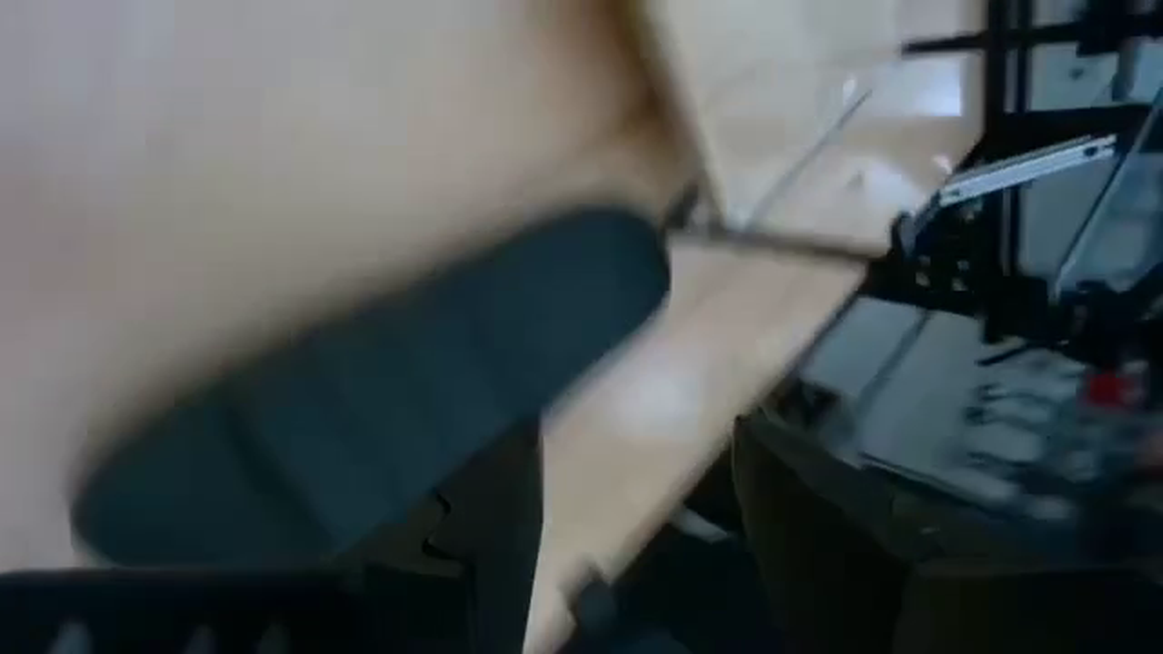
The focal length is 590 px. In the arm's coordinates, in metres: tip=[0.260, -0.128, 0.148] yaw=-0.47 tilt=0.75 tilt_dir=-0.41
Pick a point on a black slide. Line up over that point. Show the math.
Black slide: pixel (380, 409)
Spot straight below the gripper: (330, 292)
Offset right in the image ≈ 0.010 m
Offset up in the image ≈ -0.048 m
Image right, in the arm's axes = (cos(yaw), sin(yaw)) = (cos(-0.47), sin(-0.47)) = (0.892, -0.453)
Image up, in the arm's axes = (-sin(yaw), cos(yaw)) = (0.453, 0.892)
Move = offset right × image right + offset up × image up = 0.010 × (0.892, -0.453) + (-0.048) × (0.453, 0.892) = (-0.013, -0.047) m
New position = tip + move = (0.260, -0.128) + (-0.013, -0.047) = (0.247, -0.175) m
Distance to move = √((-0.013)² + (-0.047)²) = 0.049 m
Lined up before the move (within 0.02 m)? 0.049 ≥ 0.02, so no
